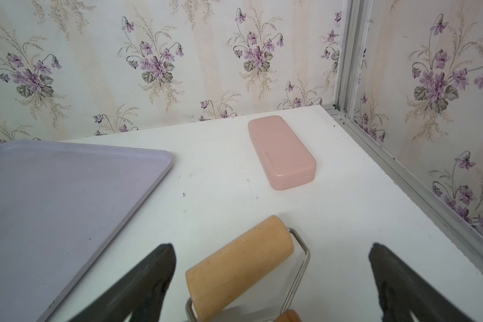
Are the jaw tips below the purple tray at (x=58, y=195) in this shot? Yes.
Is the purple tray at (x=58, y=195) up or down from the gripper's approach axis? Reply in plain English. In the gripper's own frame, pointing straight at the purple tray at (x=58, y=195) requires the gripper to move down.
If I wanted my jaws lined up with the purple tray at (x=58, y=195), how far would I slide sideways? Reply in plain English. Roughly 307 mm to the left for the purple tray at (x=58, y=195).
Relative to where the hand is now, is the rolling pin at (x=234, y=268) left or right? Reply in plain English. My answer: left.
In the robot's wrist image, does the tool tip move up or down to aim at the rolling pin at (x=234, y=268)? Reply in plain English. Down from the camera's view.
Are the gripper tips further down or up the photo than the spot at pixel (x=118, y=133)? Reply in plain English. The gripper tips are further down in the photo.
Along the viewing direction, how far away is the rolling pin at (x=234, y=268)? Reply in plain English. Somewhere near 180 mm.
